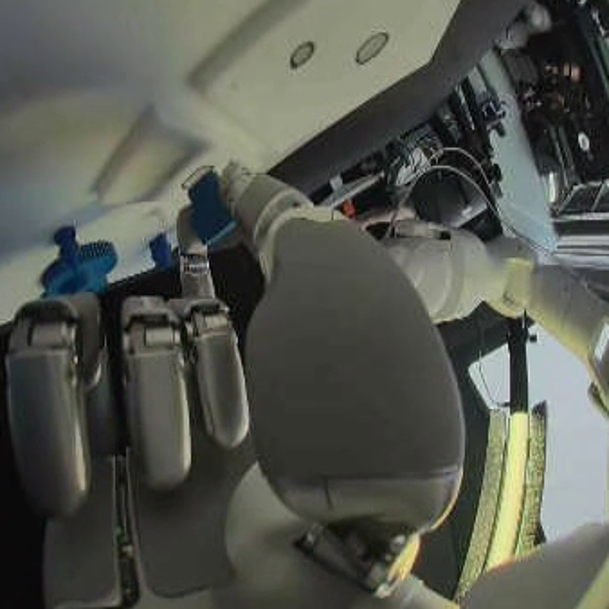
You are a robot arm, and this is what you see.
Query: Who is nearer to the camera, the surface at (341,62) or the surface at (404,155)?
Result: The surface at (341,62)
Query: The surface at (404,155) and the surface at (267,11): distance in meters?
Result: Roughly 1.349 metres
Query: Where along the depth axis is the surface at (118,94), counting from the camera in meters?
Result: Roughly 0.051 metres
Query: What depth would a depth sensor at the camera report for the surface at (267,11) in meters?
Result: Roughly 0.058 metres
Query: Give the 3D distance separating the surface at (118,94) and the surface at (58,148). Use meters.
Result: Roughly 0.029 metres
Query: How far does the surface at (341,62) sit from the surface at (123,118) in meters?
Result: Roughly 0.113 metres
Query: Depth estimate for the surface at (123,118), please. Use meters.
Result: Roughly 0.062 metres
